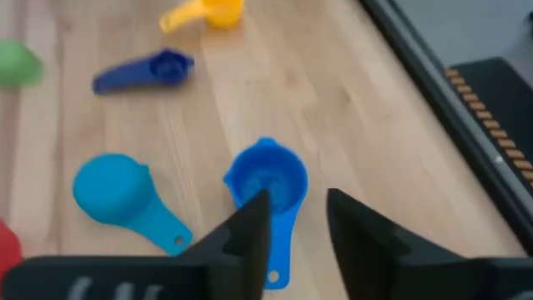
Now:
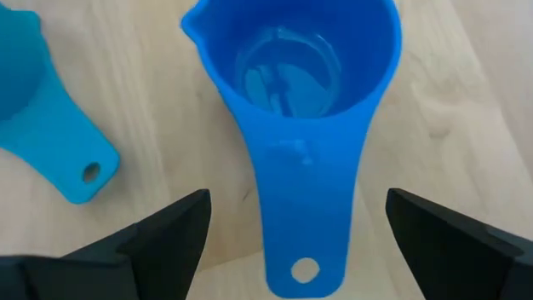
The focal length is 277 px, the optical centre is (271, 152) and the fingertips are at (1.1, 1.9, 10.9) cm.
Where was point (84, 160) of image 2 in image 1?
[174, 234]
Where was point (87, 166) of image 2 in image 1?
[176, 237]
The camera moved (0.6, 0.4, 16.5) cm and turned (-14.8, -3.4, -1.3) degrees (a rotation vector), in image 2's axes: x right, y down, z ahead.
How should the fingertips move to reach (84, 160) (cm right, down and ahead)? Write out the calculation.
Same point in image 1: (174, 234)
Lens distortion: small
With the camera's turn undone = (174, 234) rotated by (14.8, 3.4, 1.3) degrees = (195, 157)
Disparity in x = 195 - 84 = 111 px
Pixels from centre = 195 - 271 = -76 px
Depth = (focal length * move right - pixels from centre * move ahead) / disparity = (277 * 0.6 - (-76) * 16.5) / 111 = (166.2 - (-1254)) / 111 = 1420.2 / 111 = 12.8 cm
Right of the camera = (x - centre x) * depth / focal length = (84 - 271) * 12.8 / 277 = -8.6 cm
Down from the camera = (y - centre y) * depth / focal length = (160 - 152) * 12.8 / 277 = 0.4 cm
Offset = (right, down, depth) - fingertips = (-8.6, 0.4, 12.8) - (1.1, 1.9, 10.9) = (-9.7, -1.5, 1.9) cm
Between the fingers? no
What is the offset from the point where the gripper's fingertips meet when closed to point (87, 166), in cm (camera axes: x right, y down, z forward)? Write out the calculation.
Same point in image 1: (176, 237)
Lens distortion: small
With the camera's turn undone = (176, 237) rotated by (14.8, 3.4, 1.3) degrees = (197, 160)
Disparity in x = 197 - 87 = 110 px
Pixels from centre = 197 - 271 = -74 px
Depth = (focal length * move right - pixels from centre * move ahead) / disparity = (277 * 0.6 - (-74) * 16.5) / 110 = (166.2 - (-1221)) / 110 = 1387.2 / 110 = 12.6 cm
Right of the camera = (x - centre x) * depth / focal length = (87 - 271) * 12.6 / 277 = -8.4 cm
Down from the camera = (y - centre y) * depth / focal length = (166 - 152) * 12.6 / 277 = 0.6 cm
Offset = (right, down, depth) - fingertips = (-8.4, 0.6, 12.6) - (1.1, 1.9, 10.9) = (-9.5, -1.3, 1.7) cm
Between the fingers? no
